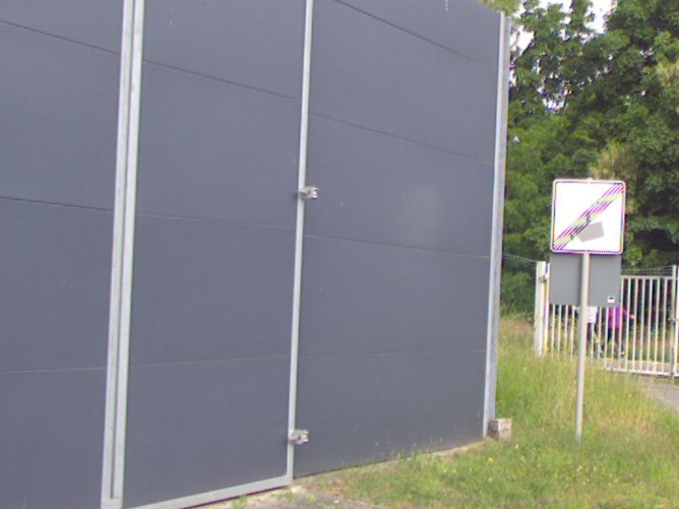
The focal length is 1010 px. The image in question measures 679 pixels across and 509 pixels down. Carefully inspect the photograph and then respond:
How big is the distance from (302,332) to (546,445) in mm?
2096

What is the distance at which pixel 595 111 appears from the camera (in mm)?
39517

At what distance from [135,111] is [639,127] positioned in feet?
85.1

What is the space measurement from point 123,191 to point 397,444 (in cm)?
334

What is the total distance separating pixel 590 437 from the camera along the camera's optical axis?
8.84 meters

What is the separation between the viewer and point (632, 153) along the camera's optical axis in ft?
96.9

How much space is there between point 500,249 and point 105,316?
4.69m

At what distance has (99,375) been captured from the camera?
525cm

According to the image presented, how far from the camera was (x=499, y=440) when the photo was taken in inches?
330

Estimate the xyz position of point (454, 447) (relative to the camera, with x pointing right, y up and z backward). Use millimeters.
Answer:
(947, -1538, -8288)

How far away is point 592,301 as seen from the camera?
23.8 m

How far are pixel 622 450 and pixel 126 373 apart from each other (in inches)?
174

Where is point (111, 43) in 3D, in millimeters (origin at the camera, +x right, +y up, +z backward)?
(-1188, 1056, -5259)

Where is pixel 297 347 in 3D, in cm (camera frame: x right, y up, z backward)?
(-29, -61, -681)

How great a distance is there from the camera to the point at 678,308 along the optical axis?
18.2 meters

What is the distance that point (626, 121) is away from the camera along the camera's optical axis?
29831mm

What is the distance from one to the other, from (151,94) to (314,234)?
1.78 meters

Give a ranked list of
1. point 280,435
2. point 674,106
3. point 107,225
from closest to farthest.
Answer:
point 107,225, point 280,435, point 674,106

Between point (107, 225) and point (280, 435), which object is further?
point (280, 435)

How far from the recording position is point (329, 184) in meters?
7.07

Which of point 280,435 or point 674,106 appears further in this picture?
point 674,106

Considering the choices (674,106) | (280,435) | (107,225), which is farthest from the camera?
(674,106)
